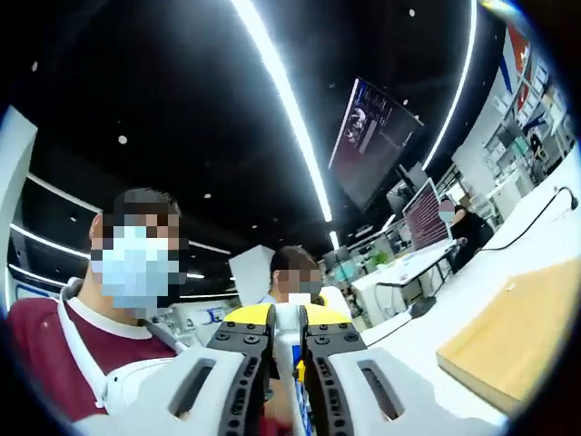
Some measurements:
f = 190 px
Estimate, in the real 3D scene, the distance from the spot at (343, 319) to the spot at (348, 181). Tell me briefly.
The distance of the spot at (343, 319) from the spot at (348, 181) is about 101.1 cm.
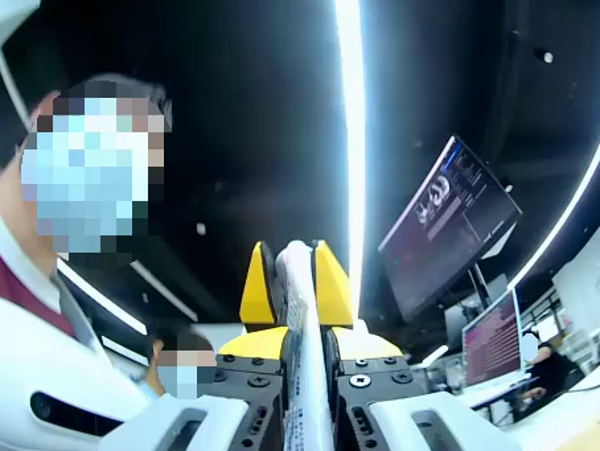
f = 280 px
Estimate, in the real 3D scene, the distance from the spot at (227, 335) to the spot at (378, 381). Tell me briefly.
The distance of the spot at (227, 335) from the spot at (378, 381) is about 497.9 cm.
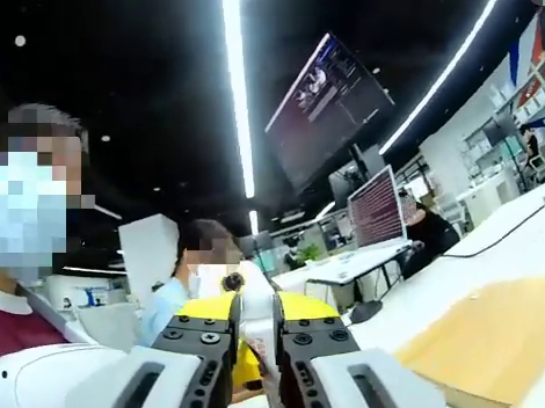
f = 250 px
Estimate, in the real 3D scene, the distance from the spot at (351, 319) to the spot at (154, 15). Tell me briefly.
The distance of the spot at (351, 319) from the spot at (154, 15) is about 224.0 cm.
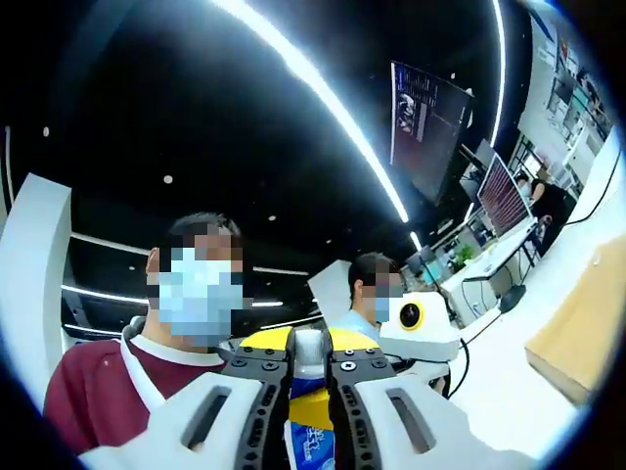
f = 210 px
Estimate, in the real 3D scene, the distance from the spot at (264, 379) to the spot at (216, 103). Tell me briefly.
The distance of the spot at (264, 379) from the spot at (216, 103) is about 212.0 cm.
